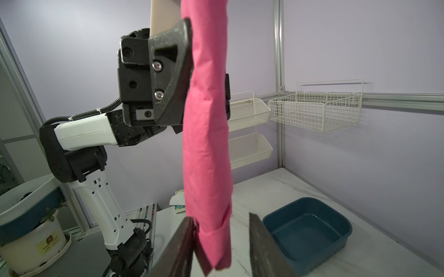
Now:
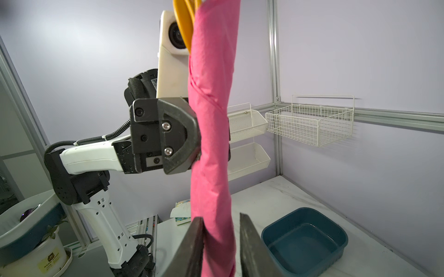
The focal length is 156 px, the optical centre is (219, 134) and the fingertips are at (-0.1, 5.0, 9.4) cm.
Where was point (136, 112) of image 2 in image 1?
[124, 52]
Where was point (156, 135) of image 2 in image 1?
[147, 82]
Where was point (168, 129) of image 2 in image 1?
[160, 70]
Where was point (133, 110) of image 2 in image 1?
[120, 49]
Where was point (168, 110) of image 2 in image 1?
[158, 42]
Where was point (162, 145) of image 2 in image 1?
[153, 89]
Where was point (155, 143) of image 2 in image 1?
[145, 92]
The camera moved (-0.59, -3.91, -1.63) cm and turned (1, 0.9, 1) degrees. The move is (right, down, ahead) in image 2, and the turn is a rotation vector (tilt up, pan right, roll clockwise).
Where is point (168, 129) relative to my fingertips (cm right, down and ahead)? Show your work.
Match in image 1: (160, 70)
Lens distortion: small
Without the rotation = (160, 70) rotated by (-1, -0.9, -1) degrees = (157, 74)
Disparity in y = 74 - 129 = -55 px
Pixels from centre = 74 - 134 = -60 px
Depth = (focal length · move down - pixels from centre · move ahead) / disparity = (156 · (-3.91) - (-60) · (-1.63)) / (-55) = (-609.96 - 97.8) / (-55) = -707.76 / (-55) = 12.9 cm
Right of the camera = (x - centre x) · depth / focal length = (168 - 219) · 12.9 / 156 = -4.2 cm
Down from the camera = (y - centre y) · depth / focal length = (129 - 134) · 12.9 / 156 = -0.4 cm
Offset = (right, down, depth) - fingertips = (-4.2, -0.4, 12.9) - (-0.1, 5.0, 9.4) = (-4.1, -5.4, 3.5) cm
Would closing now pinch that exact spot? no
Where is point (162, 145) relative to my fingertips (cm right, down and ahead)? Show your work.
Match in image 1: (153, 89)
Lens distortion: small
Without the rotation = (153, 89) rotated by (-1, -0.9, -1) degrees = (150, 93)
Disparity in y = 93 - 145 = -52 px
Pixels from centre = 93 - 134 = -41 px
Depth = (focal length · move down - pixels from centre · move ahead) / disparity = (156 · (-3.91) - (-41) · (-1.63)) / (-52) = (-609.96 - 66.83) / (-52) = -676.79 / (-52) = 13.0 cm
Right of the camera = (x - centre x) · depth / focal length = (162 - 219) · 13.0 / 156 = -4.8 cm
Down from the camera = (y - centre y) · depth / focal length = (145 - 134) · 13.0 / 156 = 0.9 cm
Offset = (right, down, depth) - fingertips = (-4.8, 0.9, 13.0) - (-0.1, 5.0, 9.4) = (-4.7, -4.1, 3.6) cm
Would closing now pinch that exact spot? no
